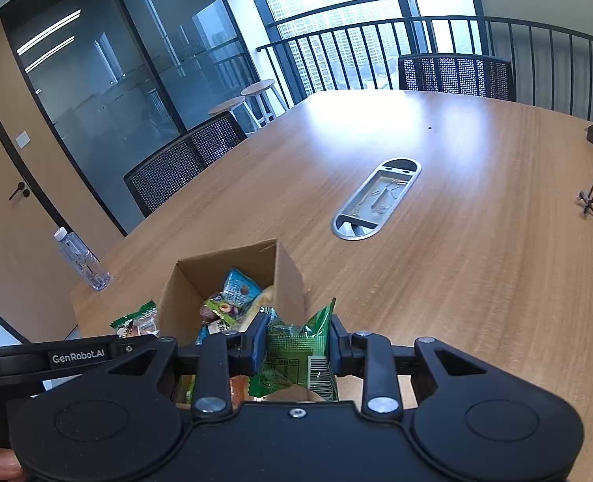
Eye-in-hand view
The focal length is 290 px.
Input: Depth estimate for the crinkled green foil snack packet @ (301, 351), please. Give it in metres. Answer in a sentence.
Output: The z-distance from the camera to the crinkled green foil snack packet @ (301, 351) is 0.12 meters.
Input: How far does the spot at (399, 156) lie from the point of view of this shot? Give it in metres. Answer in a sentence.
Output: Judging by eye, the spot at (399, 156) is 0.58 meters from the camera.
Input: The spot at (170, 137) — depth? Give it in metres. Answer in a sentence.
Output: The estimated depth of the spot at (170, 137) from the camera is 1.95 meters.
Input: Work out how far the crinkled green foil snack packet @ (301, 351) is from the spot at (170, 137). Give it in metres. Answer in a sentence.
Output: The actual distance between the crinkled green foil snack packet @ (301, 351) and the spot at (170, 137) is close to 2.21 meters.
Input: depth from camera for the spot at (430, 22)
Give it in metres. Answer in a sentence.
Output: The spot at (430, 22) has a depth from the camera of 1.17 meters.
Input: Give the depth of the spot at (192, 14) relative to the camera. Give it in metres. Answer in a sentence.
Output: The spot at (192, 14) sits 1.69 meters from the camera.
Input: Give me the depth of the spot at (272, 55). Give it in metres. Answer in a sentence.
Output: Measured from the camera, the spot at (272, 55) is 2.11 meters away.
